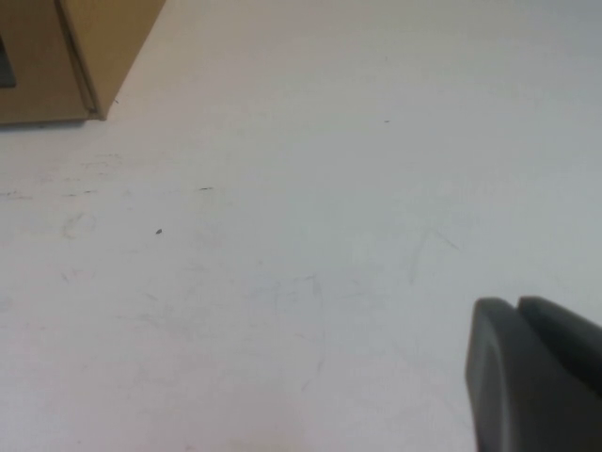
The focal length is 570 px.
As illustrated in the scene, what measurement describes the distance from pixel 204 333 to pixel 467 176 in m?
0.203

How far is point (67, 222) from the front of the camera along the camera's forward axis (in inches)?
13.98

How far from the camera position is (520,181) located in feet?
1.209

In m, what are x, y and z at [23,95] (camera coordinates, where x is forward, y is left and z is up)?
(0.422, 0.198, 0.101)

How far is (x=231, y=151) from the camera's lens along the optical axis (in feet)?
1.342

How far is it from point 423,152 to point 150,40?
0.313 m

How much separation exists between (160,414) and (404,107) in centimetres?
30.1

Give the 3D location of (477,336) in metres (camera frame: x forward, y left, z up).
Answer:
(0.114, -0.037, -0.021)

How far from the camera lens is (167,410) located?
0.254 meters

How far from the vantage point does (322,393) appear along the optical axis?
257 millimetres

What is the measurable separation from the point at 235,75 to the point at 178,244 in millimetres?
218

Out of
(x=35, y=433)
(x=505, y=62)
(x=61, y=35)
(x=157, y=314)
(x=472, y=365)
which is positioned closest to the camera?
(x=472, y=365)

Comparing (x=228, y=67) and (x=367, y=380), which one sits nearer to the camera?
(x=367, y=380)

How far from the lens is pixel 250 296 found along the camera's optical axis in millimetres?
303

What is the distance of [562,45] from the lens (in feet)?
1.701

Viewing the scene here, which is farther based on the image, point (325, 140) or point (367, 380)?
point (325, 140)

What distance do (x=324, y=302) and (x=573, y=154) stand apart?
0.215m

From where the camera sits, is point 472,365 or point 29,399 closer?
point 472,365

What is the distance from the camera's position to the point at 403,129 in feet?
1.384

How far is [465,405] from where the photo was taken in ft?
0.821

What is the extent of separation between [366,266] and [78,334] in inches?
6.09

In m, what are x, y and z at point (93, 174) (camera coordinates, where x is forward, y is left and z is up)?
(0.393, 0.137, 0.040)

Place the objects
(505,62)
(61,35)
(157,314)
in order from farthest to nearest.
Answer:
(505,62) > (61,35) > (157,314)
